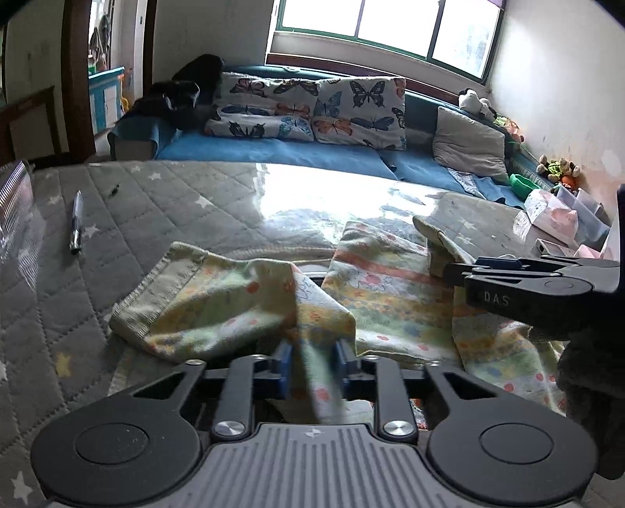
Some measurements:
which nearer the pen near column 75, row 222 or pixel column 125, row 67	the pen near column 75, row 222
pixel column 316, row 150 z-depth	135.0 centimeters
depth at pixel column 470, row 226	37.8 centimeters
closest between pixel column 450, row 249 and pixel column 401, row 145	pixel column 450, row 249
further back: pixel column 384, row 126 or pixel column 179, row 356	pixel column 384, row 126
measured distance pixel column 316, row 150 to pixel column 125, row 67	351.0 centimeters
3D distance between pixel column 401, row 145 and pixel column 384, row 126	16.3 centimeters
